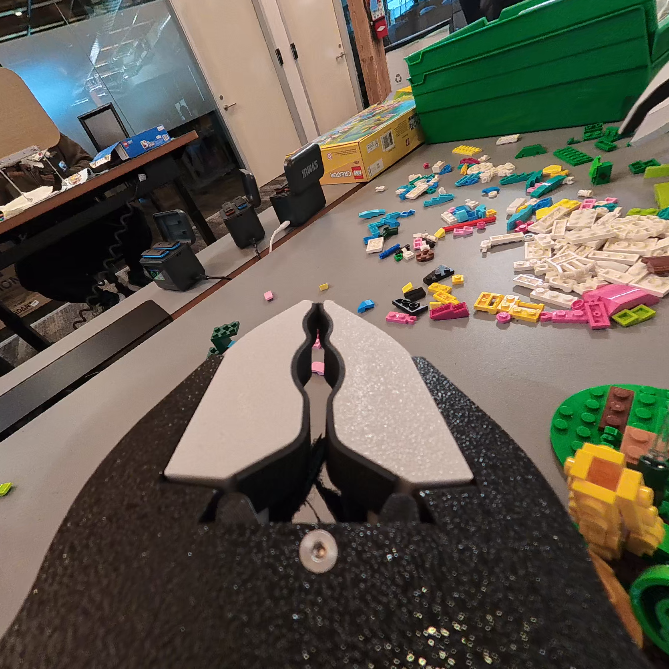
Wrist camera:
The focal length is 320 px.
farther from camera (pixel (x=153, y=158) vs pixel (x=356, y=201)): pixel (x=153, y=158)
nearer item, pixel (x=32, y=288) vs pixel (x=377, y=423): pixel (x=377, y=423)
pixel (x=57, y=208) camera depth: 123.0 cm
